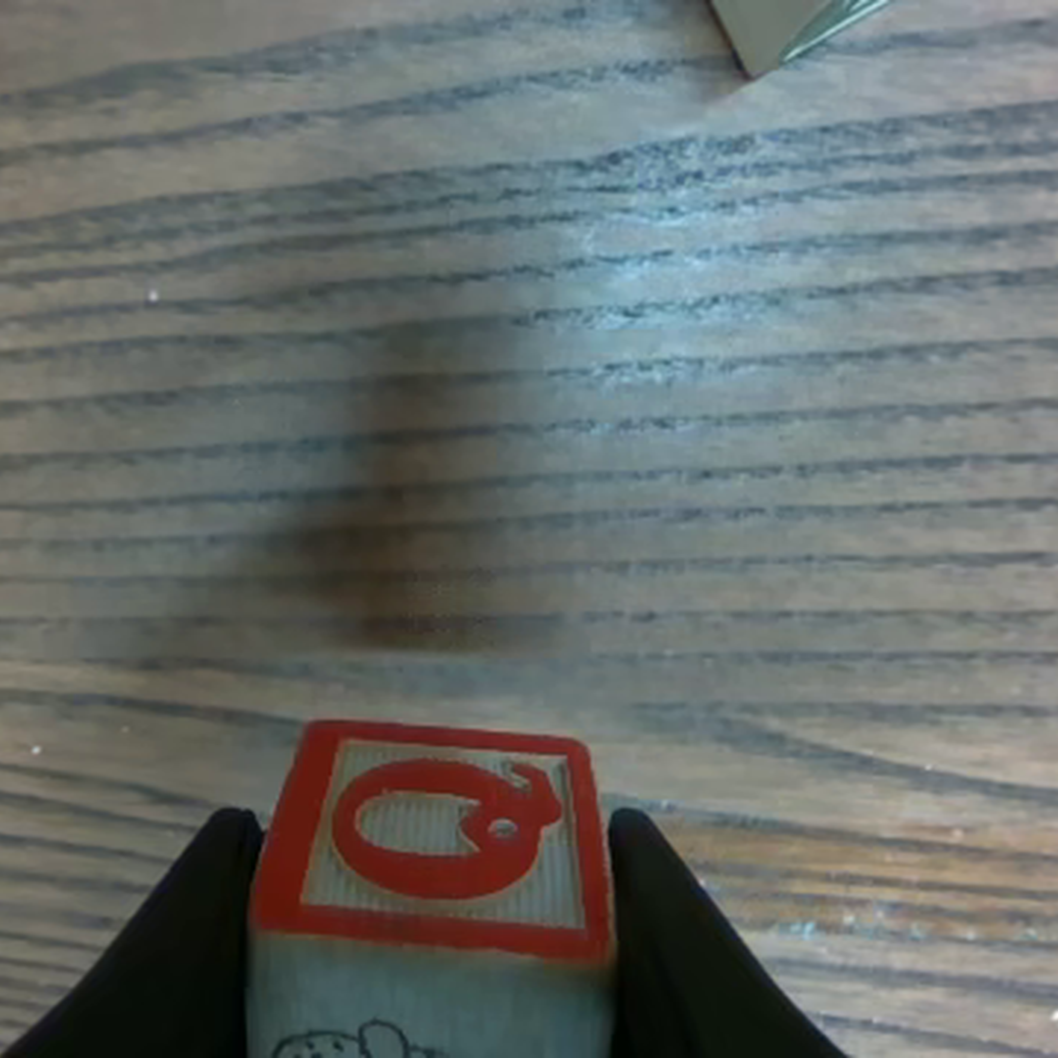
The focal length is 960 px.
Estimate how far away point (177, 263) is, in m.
0.135
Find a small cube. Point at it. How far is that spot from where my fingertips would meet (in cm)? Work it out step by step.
Where the fingertips would meet: pixel (396, 868), depth ~ 9.5 cm
Small cube: pixel (433, 891), depth ~ 7.6 cm
Forward = object depth - fingertip depth = 7.6 - 9.5 = -1.9 cm
Right of the fingertips ~ 0.3 cm
Down from the fingertips ~ -0.5 cm
Total distance = sqrt(forward**2 + right**2 + down**2) = sqrt((-1.9)**2 + 0.3**2 + (-0.5)**2) = 2.0 cm
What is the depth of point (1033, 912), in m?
0.142
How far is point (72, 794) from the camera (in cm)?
14.8
